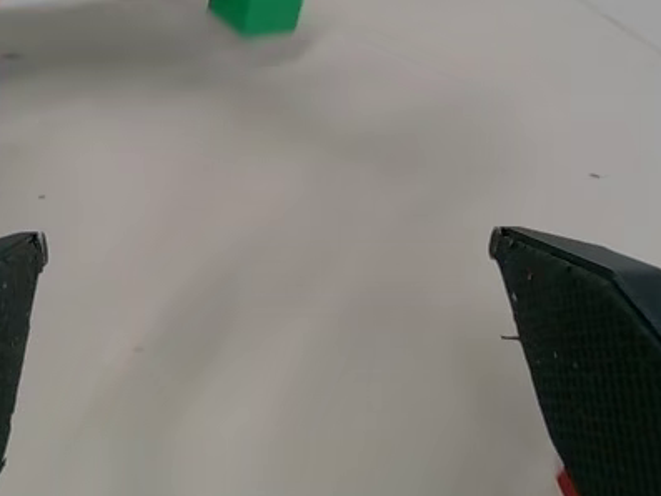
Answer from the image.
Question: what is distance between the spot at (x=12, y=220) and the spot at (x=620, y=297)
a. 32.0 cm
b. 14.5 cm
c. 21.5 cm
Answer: c

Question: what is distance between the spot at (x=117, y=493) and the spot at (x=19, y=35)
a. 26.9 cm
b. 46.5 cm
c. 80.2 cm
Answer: a

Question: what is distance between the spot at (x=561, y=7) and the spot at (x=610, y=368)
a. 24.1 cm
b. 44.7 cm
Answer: b

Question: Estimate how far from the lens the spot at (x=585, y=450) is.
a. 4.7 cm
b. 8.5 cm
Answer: b

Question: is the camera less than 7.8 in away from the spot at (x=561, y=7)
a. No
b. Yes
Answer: a

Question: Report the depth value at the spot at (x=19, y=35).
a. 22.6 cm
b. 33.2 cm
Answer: b

